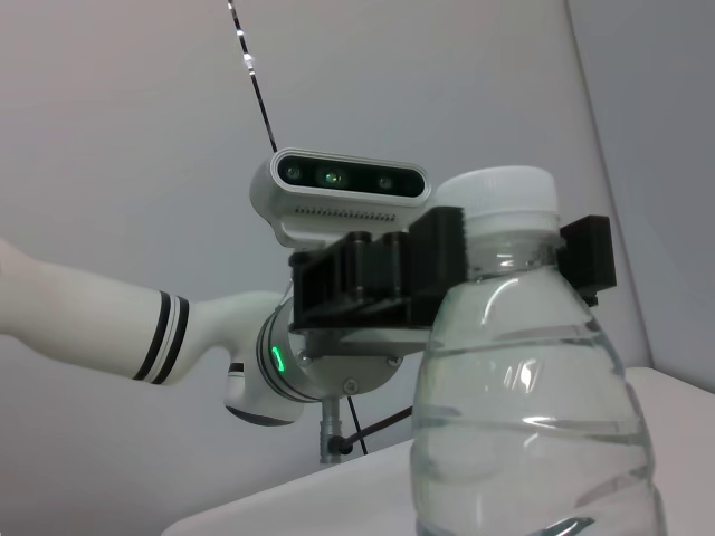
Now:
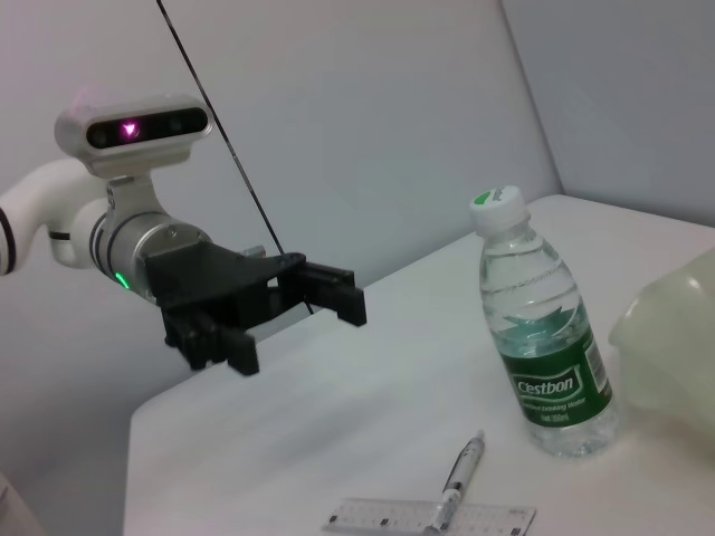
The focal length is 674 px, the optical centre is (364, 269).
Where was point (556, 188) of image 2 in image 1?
[646, 360]
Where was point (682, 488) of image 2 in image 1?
out of view
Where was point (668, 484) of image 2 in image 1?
out of view
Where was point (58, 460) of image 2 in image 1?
out of view
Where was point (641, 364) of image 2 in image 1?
out of view
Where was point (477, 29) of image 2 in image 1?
[578, 188]
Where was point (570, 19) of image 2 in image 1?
[681, 194]
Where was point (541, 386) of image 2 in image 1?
out of view
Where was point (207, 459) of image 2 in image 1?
out of view
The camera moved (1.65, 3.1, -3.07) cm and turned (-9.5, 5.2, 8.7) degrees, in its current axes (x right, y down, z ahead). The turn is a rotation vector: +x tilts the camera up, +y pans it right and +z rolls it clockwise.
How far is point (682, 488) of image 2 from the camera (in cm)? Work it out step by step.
Same point in image 1: out of view, so can't triangulate
Estimated depth ≈ 38.4 cm
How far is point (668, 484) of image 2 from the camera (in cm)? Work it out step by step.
Same point in image 1: out of view, so can't triangulate
Estimated depth ≈ 39.0 cm
